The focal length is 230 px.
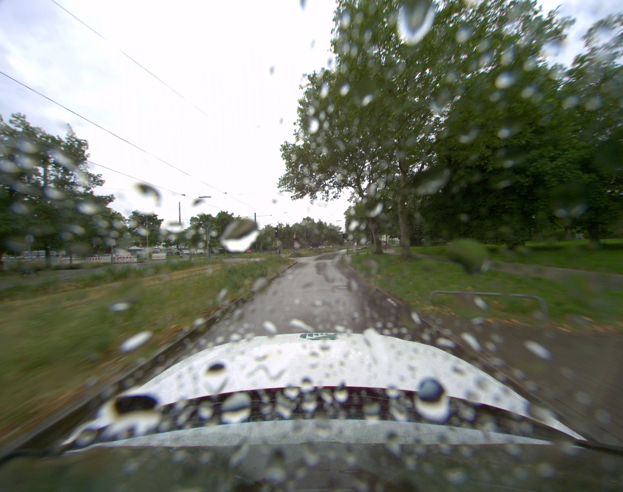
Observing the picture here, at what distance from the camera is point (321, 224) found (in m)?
53.6

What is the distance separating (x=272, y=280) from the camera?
1071 centimetres

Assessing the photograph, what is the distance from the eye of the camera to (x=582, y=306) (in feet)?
13.6

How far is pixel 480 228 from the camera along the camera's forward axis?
1809cm

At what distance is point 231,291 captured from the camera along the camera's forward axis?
640 cm

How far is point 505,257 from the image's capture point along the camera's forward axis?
1275cm

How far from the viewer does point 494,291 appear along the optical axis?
5941mm

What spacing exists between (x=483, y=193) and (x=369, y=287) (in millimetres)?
15532

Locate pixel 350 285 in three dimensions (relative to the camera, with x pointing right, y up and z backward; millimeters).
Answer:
(1384, -1596, -9306)

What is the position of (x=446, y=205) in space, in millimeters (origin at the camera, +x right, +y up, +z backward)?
(11961, 3572, -21260)

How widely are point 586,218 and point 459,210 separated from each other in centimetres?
778

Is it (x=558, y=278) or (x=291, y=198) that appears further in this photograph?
(x=291, y=198)

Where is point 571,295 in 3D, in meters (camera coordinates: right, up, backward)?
(5.72, -1.12, -5.21)

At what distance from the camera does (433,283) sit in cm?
762

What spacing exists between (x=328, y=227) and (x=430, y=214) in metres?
39.8

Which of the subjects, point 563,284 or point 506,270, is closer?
point 563,284

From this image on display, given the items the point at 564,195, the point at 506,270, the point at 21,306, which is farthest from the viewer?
the point at 564,195

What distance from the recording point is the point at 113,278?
12635mm

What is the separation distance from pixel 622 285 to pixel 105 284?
19.4m

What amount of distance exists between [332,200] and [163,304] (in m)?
20.2

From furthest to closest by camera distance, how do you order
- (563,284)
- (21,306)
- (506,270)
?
1. (506,270)
2. (21,306)
3. (563,284)

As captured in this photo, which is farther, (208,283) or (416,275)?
(416,275)

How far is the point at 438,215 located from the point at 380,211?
507 cm
